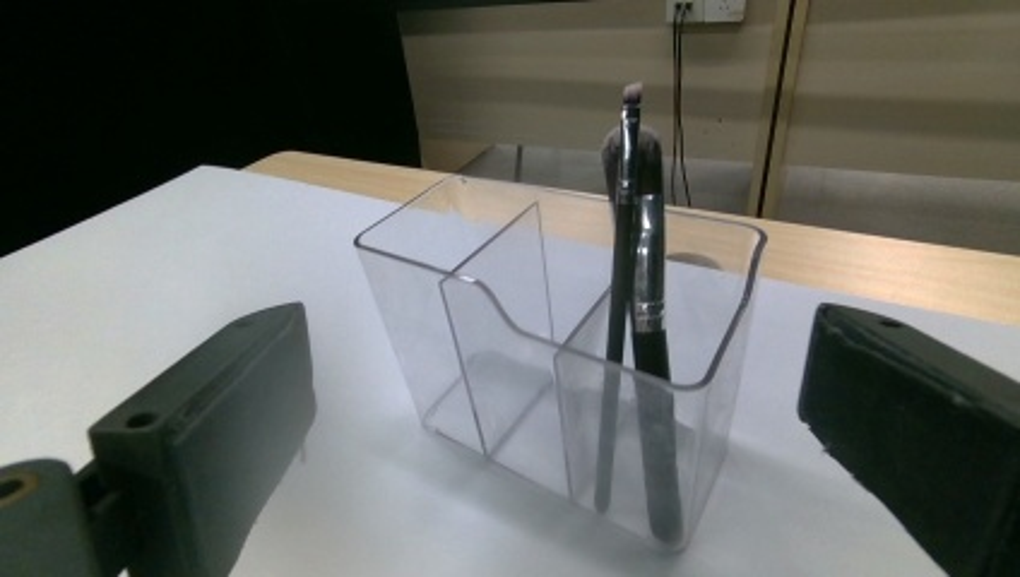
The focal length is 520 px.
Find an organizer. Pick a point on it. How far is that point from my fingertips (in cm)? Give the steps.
Where the fingertips would meet: at (550, 327), depth ≈ 11.2 cm
Organizer: at (487, 258), depth ≈ 18.4 cm
Ahead = object depth - fingertip depth = 18.4 - 11.2 = 7.2 cm
Right of the fingertips ≈ -1.6 cm
Down from the fingertips ≈ -1.9 cm
Distance = √(ahead² + right² + down²) = √(7.2² + (-1.6)² + (-1.9)²) = 7.6 cm
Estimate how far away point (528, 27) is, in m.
1.388
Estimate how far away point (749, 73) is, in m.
1.207
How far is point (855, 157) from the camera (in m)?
1.208
